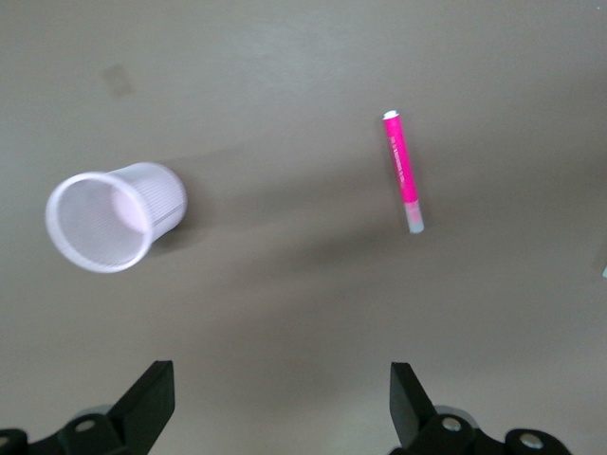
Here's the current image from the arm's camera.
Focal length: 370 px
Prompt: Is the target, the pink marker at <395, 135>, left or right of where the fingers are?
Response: right

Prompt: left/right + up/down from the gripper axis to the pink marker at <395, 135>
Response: 0.100 m right and 0.141 m up.

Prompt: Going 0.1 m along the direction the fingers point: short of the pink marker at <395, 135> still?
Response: Yes.

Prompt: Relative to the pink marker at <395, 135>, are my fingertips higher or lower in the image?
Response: Lower.

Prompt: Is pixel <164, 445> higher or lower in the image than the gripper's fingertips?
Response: Lower.

